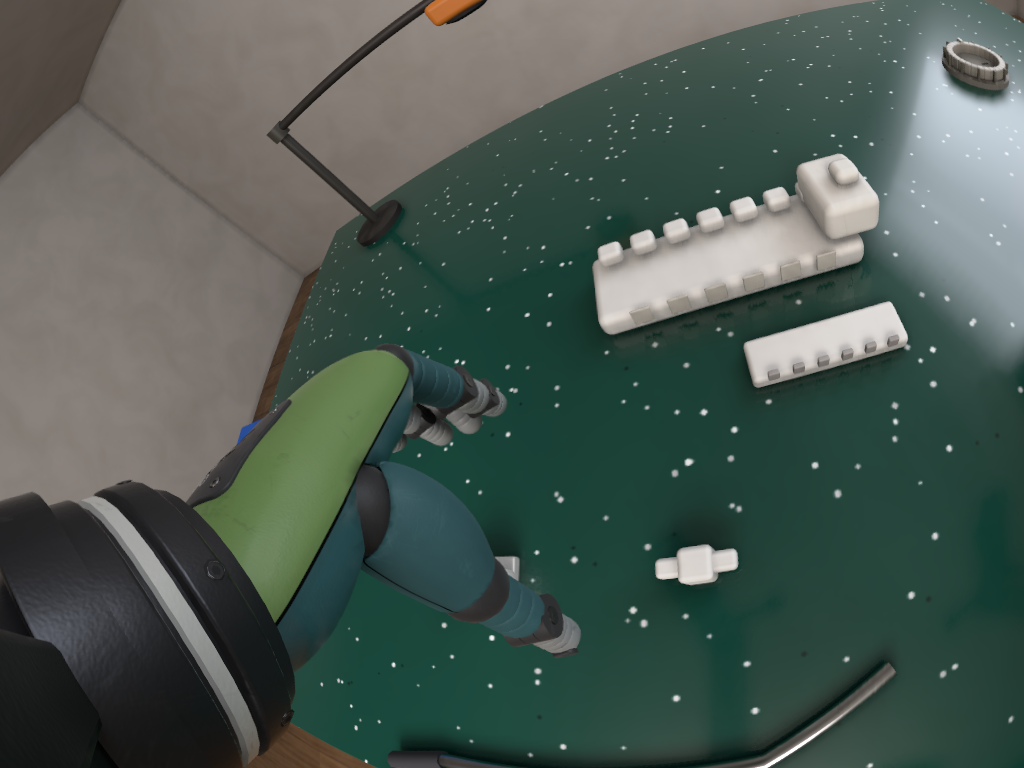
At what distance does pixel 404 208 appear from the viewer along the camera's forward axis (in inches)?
38.27

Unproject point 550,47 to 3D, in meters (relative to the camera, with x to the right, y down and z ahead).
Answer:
(0.204, -1.785, 1.860)

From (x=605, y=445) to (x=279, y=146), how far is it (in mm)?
3005

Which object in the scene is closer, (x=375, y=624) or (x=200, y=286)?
(x=375, y=624)

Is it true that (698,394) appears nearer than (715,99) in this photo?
Yes

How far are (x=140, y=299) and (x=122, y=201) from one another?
0.774m

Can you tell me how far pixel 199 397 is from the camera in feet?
8.019

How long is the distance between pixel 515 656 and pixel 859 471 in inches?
13.65

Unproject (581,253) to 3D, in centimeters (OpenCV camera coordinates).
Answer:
(9.2, -17.3, 56.4)

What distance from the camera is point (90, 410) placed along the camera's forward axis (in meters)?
1.742

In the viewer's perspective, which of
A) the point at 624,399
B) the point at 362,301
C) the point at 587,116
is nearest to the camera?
the point at 624,399

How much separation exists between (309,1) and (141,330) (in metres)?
2.223

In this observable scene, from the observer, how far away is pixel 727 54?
0.609 m

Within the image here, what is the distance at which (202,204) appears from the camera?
264.6cm

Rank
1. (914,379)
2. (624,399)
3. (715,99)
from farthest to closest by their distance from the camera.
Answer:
(715,99) > (624,399) > (914,379)

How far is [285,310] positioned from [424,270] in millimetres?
3020

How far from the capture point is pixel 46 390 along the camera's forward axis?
1496 mm

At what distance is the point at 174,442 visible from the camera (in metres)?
2.214

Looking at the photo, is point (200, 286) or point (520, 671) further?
point (200, 286)

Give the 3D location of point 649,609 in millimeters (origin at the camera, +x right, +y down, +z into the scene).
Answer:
(115, 189, 324)

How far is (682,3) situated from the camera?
1.539 meters

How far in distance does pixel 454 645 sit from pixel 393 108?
105.84 inches

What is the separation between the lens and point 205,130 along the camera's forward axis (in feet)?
6.995
